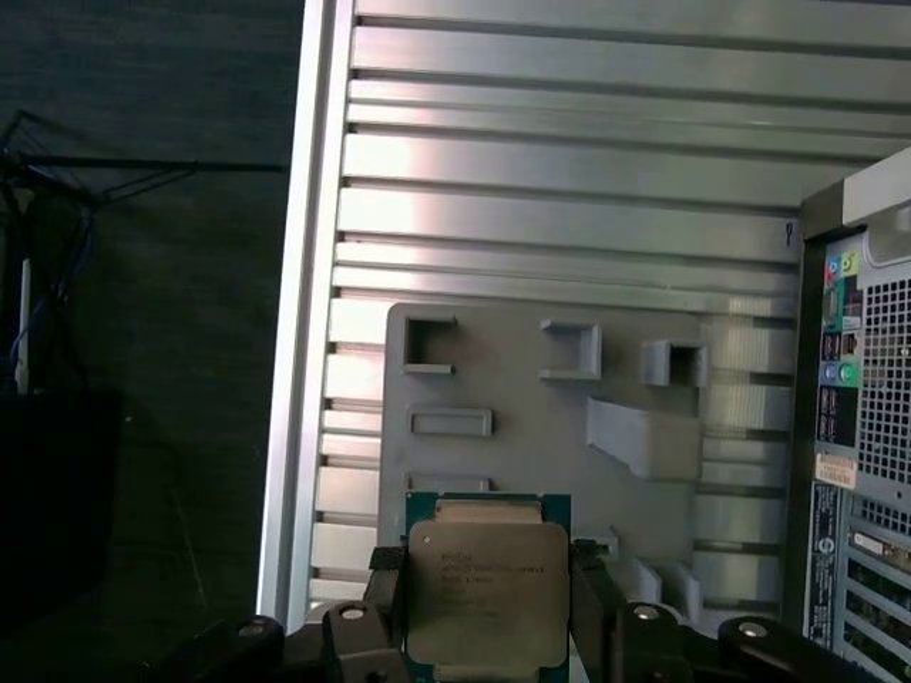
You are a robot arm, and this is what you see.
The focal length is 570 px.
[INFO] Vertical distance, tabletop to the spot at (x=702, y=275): 0 inches.
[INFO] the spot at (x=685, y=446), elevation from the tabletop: 6 inches.
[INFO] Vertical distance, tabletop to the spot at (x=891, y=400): 3 inches.
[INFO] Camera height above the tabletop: 16 inches.
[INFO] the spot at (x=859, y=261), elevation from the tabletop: 2 inches.
